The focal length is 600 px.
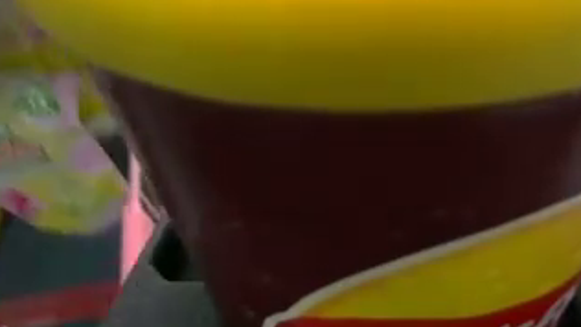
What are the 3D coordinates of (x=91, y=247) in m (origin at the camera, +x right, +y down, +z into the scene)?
(-0.203, 0.084, 0.642)

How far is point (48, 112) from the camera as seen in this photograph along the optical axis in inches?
19.82

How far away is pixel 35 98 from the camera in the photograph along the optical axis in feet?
1.656

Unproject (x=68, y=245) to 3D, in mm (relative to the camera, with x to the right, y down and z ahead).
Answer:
(-226, 83, 644)

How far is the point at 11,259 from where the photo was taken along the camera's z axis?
64.8 centimetres

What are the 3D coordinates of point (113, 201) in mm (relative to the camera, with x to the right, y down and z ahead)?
(-167, 35, 591)

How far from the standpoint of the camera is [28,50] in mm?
560

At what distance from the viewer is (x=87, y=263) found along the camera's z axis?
637 mm

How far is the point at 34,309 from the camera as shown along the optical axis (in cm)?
62.7

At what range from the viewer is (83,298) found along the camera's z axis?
0.624 metres

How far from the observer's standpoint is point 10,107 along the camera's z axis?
20.11 inches

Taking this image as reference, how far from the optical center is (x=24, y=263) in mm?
646
